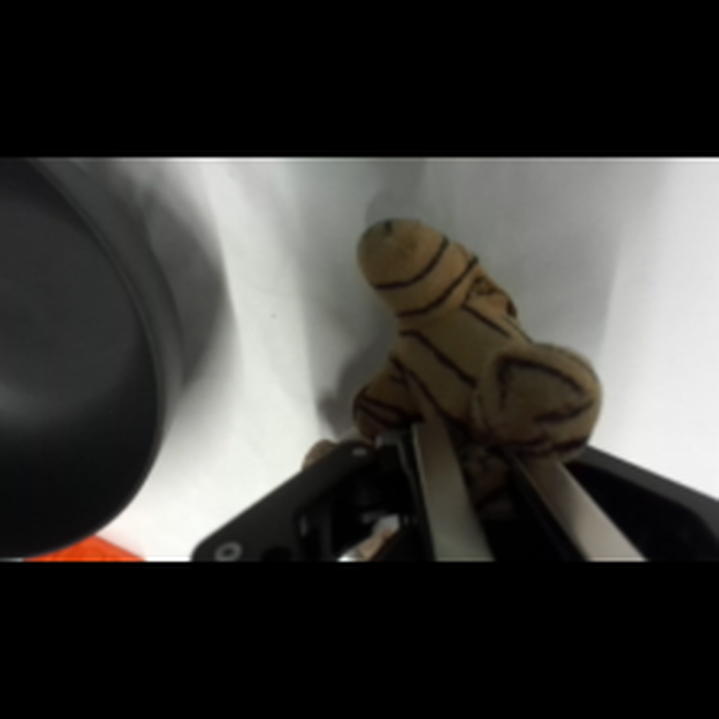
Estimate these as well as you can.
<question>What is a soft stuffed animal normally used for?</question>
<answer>Play or comfort</answer>
<question>How much distance separates the camera from the spot at x=402, y=203? I need it in millimeters. No need to be exact.</question>
<answer>153 mm</answer>
<question>what is distance of the black bowl at x=81, y=354 to the camera
I need it in millimeters. No need to be exact.</question>
<answer>178 mm</answer>
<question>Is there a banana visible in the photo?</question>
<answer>No, there is no banana visible in the photo.</answer>
<question>depth of the spot at x=216, y=181
I need it in millimeters. No need to be exact.</question>
<answer>152 mm</answer>
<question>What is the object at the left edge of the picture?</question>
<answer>It is a round, black vessel resembling a pan or bowl, only partly in view.</answer>
